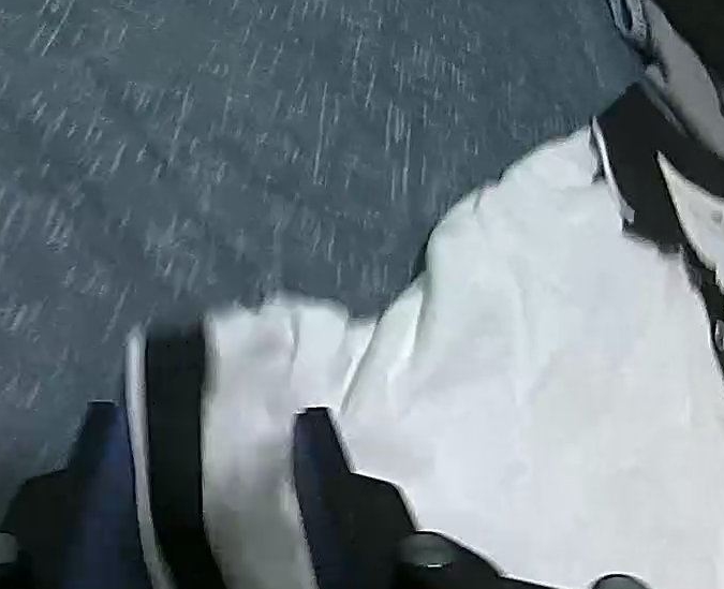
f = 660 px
Which is nearer to the camera, would you say: pixel (492, 337) or pixel (397, 544)?

Pixel (397, 544).

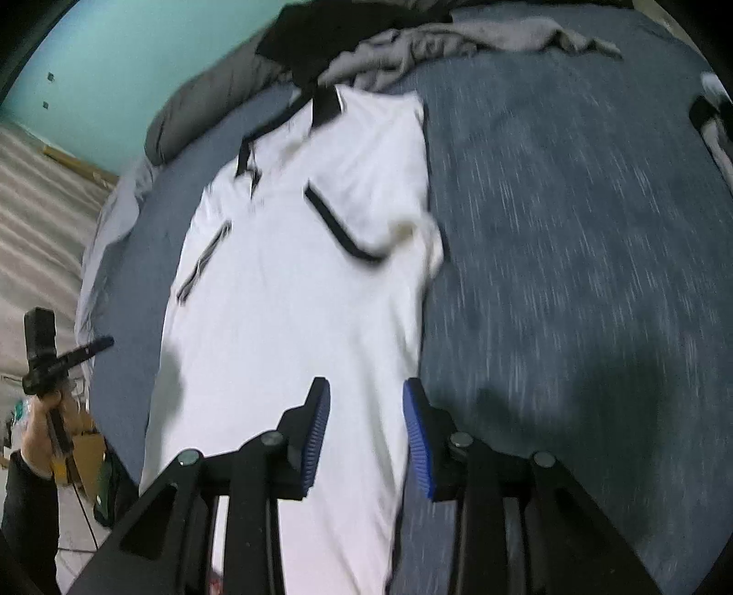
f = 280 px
Which is nearer to the camera, would you say: pixel (168, 154) or pixel (423, 119)?

Pixel (423, 119).

